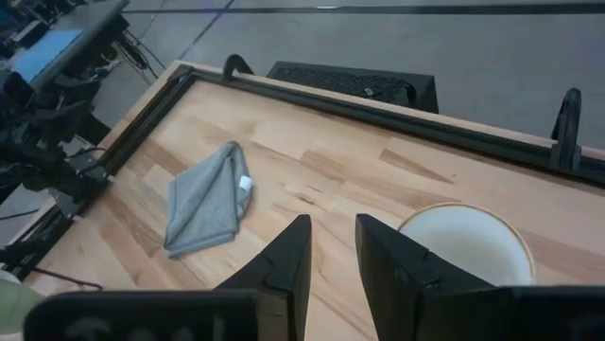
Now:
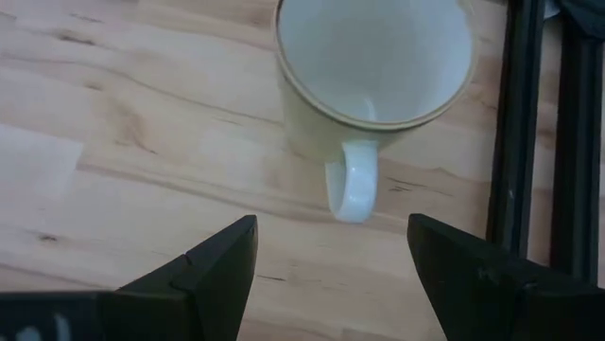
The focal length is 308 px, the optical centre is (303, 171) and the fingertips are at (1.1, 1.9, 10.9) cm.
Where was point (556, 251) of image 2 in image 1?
out of view
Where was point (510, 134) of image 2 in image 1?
out of view
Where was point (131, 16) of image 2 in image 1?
[338, 190]
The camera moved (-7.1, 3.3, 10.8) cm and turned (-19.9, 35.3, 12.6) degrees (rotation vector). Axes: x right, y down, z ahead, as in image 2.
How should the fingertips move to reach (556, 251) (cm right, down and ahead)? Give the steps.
In image 1: out of view, so can't triangulate
Estimated depth ≈ 23.9 cm
Right of the camera ≈ 19.9 cm
Down from the camera ≈ 6.3 cm
From the fingertips = (right, down, depth) - fingertips = (19.9, 6.3, 23.9) - (1.1, 1.9, 10.9) = (18.8, 4.4, 13.0) cm
If I closed now, would that point be between the fingertips? no
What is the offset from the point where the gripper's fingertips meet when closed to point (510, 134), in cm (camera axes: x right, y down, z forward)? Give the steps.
In image 1: out of view, so can't triangulate
Estimated depth ≈ 24.6 cm
Right of the camera ≈ 16.8 cm
Down from the camera ≈ -3.1 cm
From the fingertips = (right, down, depth) - fingertips = (16.8, -3.1, 24.6) - (1.1, 1.9, 10.9) = (15.7, -5.0, 13.7) cm
If I closed now, would that point be between the fingertips? no
